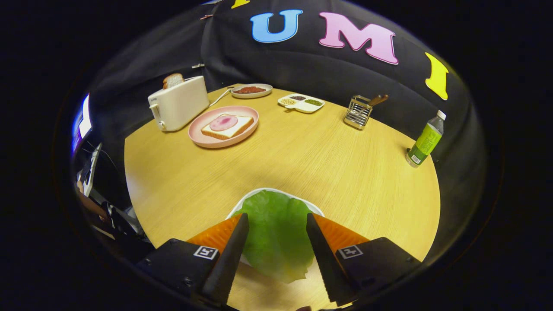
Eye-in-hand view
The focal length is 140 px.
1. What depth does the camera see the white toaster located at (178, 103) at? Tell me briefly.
Measured from the camera, the white toaster located at (178, 103) is 30.9 cm away.
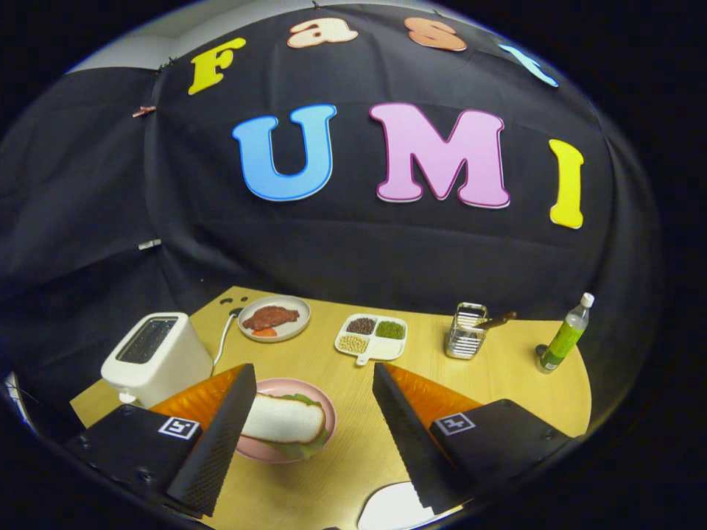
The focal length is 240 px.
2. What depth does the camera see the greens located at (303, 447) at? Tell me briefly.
Measured from the camera, the greens located at (303, 447) is 23.8 cm away.
